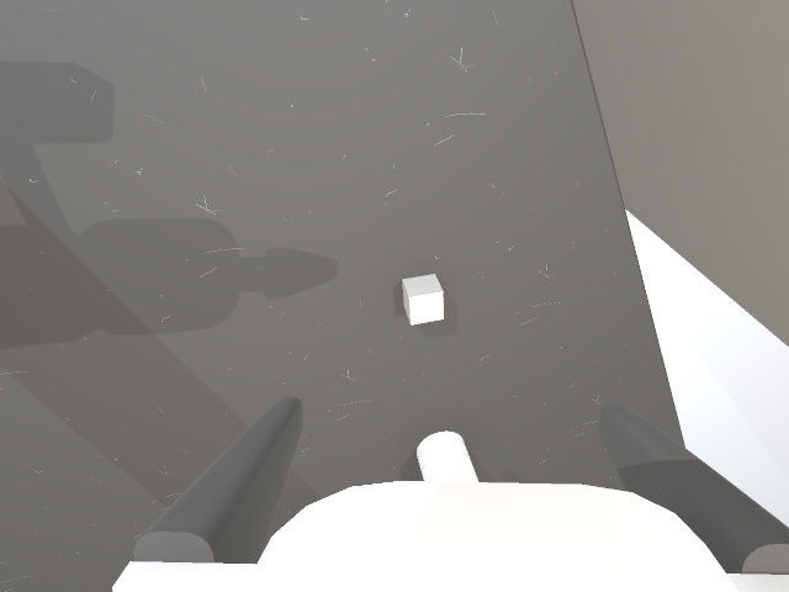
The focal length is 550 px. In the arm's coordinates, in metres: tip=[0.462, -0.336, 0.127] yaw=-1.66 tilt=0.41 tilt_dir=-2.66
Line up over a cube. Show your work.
Cube: pixel (423, 299)
Going straight down, the gripper lands at: (355, 157)
Gap right in the image ≈ 0.035 m
Gap up in the image ≈ -0.084 m
Image right, in the arm's axes = (cos(yaw), sin(yaw)) = (cos(-1.66), sin(-1.66)) = (-0.089, -0.996)
Image up, in the arm's axes = (-sin(yaw), cos(yaw)) = (0.996, -0.089)
Move = gap right × image right + gap up × image up = 0.035 × (-0.089, -0.996) + (-0.084) × (0.996, -0.089) = (-0.087, -0.027) m
Goal = tip + move = (0.462, -0.336) + (-0.087, -0.027) = (0.375, -0.363) m
Length of the move = √((-0.087)² + (-0.027)²) = 0.091 m
Lined up already (within 0.02 m)? 0.091 ≥ 0.02, so no
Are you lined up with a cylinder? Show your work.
Cylinder: pixel (445, 459)
Going straight down, the gripper lands at: (355, 157)
Gap right in the image ≈ 0.055 m
Gap up in the image ≈ -0.235 m
Image right, in the arm's axes = (cos(yaw), sin(yaw)) = (cos(-1.66), sin(-1.66)) = (-0.089, -0.996)
Image up, in the arm's axes = (-sin(yaw), cos(yaw)) = (0.996, -0.089)
Move = gap right × image right + gap up × image up = 0.055 × (-0.089, -0.996) + (-0.235) × (0.996, -0.089) = (-0.239, -0.034) m
Goal = tip + move = (0.462, -0.336) + (-0.239, -0.034) = (0.223, -0.370) m
Length of the move = √((-0.239)² + (-0.034)²) = 0.241 m
Lined up (within 0.02 m)? 0.241 ≥ 0.02, so no
